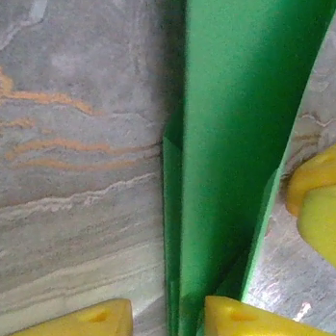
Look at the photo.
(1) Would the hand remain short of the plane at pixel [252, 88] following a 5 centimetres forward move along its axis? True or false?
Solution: False.
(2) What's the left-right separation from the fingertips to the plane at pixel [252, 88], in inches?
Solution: Probably 0.9 inches right.
